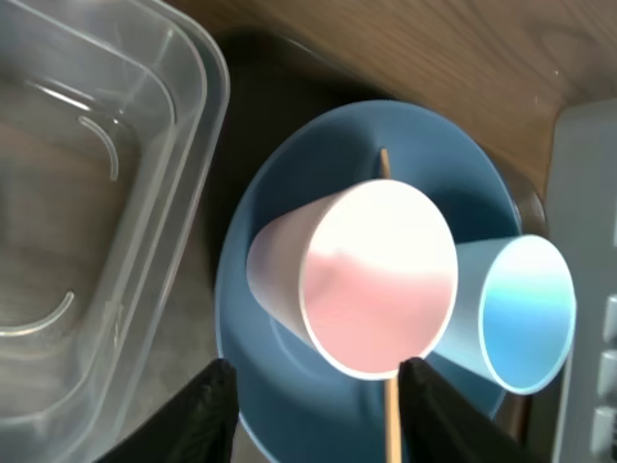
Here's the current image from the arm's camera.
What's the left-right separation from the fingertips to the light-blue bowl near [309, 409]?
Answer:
0.2cm left, approximately.
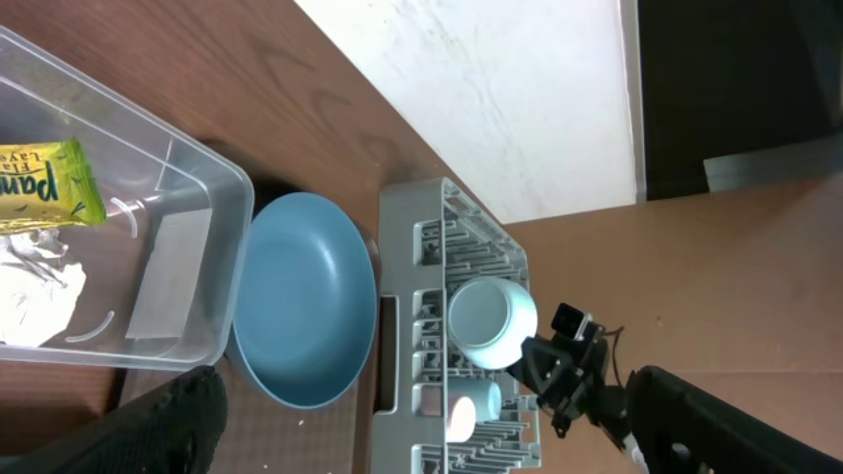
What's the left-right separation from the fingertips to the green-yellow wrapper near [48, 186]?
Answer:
20.3cm left, approximately.
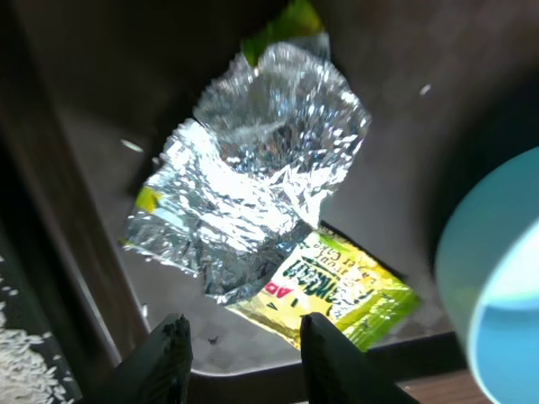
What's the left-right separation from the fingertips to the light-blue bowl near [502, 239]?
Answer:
8.6cm right, approximately.
